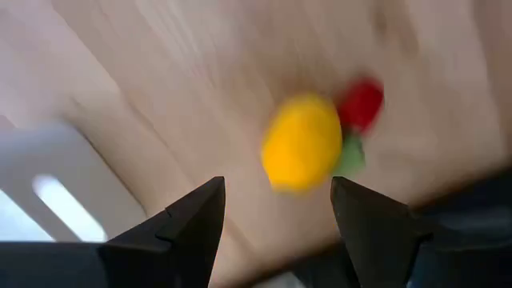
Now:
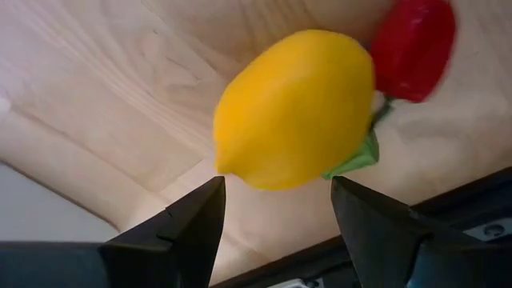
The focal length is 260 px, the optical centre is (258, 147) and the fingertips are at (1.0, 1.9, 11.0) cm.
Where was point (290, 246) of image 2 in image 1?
[292, 252]
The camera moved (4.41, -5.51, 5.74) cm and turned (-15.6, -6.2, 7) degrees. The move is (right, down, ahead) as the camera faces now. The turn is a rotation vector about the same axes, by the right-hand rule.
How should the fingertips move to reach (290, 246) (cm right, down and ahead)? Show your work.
In image 1: (292, 252)
Lens distortion: small
With the camera's turn undone = (292, 252) rotated by (15.6, 6.2, -7) degrees = (326, 171)
Parallax in y = 171 - 246 = -75 px
Pixels from centre = 171 - 147 = 24 px
Depth = (focal length * move down - pixels from centre * move ahead) / parallax = (260 * (-5.51) - 24 * 5.74) / (-75) = (-1432.6 - 137.76) / (-75) = -1570.36 / (-75) = 20.9 cm
Right of the camera = (x - centre x) * depth / focal length = (290 - 258) * 20.9 / 260 = 2.6 cm
Down from the camera = (y - centre y) * depth / focal length = (246 - 147) * 20.9 / 260 = 8.0 cm
From the fingertips = (right, down, depth) - fingertips = (2.6, 8.0, 20.9) - (1.0, 1.9, 11.0) = (1.6, 6.1, 9.9) cm
Between the fingers? no
